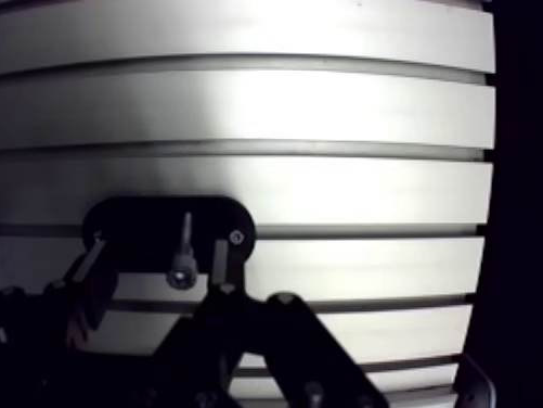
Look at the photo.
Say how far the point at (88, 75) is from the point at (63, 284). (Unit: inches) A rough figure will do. 6 inches
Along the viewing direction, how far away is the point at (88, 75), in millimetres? 224 millimetres
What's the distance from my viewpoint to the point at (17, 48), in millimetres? 212 millimetres
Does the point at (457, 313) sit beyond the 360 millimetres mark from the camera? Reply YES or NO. NO
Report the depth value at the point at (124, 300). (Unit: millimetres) 257 millimetres
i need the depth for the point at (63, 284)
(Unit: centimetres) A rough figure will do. 13 centimetres
